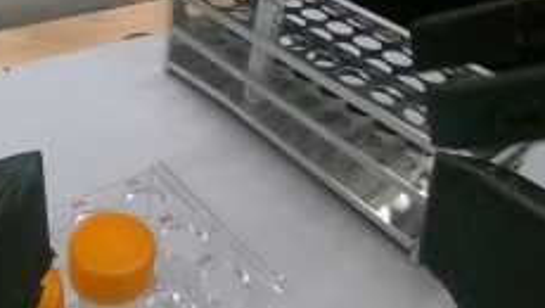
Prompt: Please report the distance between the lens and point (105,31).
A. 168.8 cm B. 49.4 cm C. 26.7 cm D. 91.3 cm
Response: B.

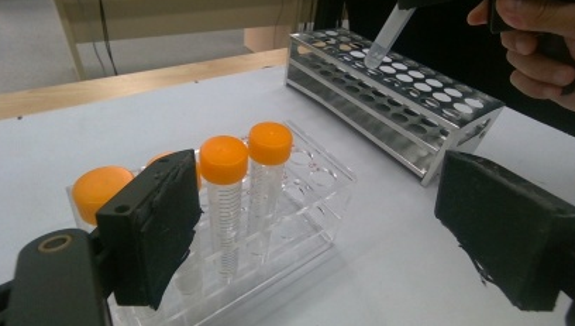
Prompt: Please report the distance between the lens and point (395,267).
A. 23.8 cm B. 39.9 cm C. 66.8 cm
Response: A.

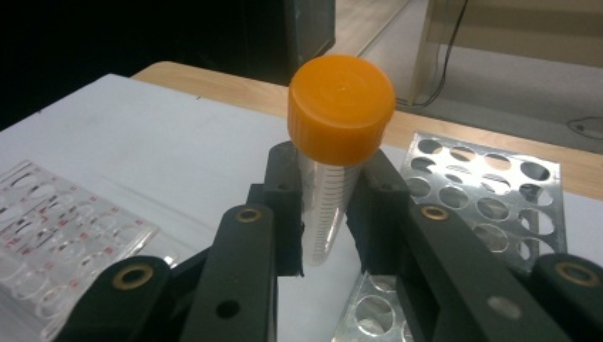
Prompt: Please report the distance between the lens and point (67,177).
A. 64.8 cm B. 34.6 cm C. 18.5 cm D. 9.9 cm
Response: B.

